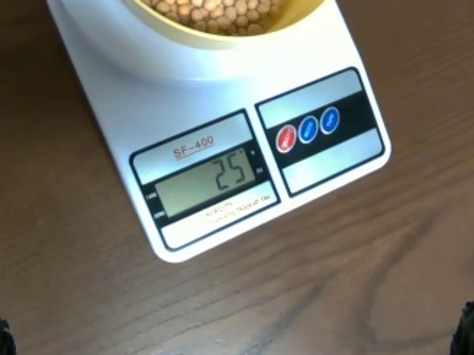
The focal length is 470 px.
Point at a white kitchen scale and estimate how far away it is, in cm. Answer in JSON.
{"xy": [245, 128], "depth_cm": 25.5}
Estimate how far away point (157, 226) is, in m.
0.242
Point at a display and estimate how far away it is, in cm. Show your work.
Location: (206, 181)
Edge pixels: (162, 201), (248, 162)
Size in the image = sqrt((248 - 162)^2 + (201 - 162)^2) = 94 px
Actual size ≈ 5.0 cm
Depth = focal length * actual size / size in the image = 470 * 5.0 / 94 = 25.0 cm
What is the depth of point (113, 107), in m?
0.238
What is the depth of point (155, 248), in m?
0.242
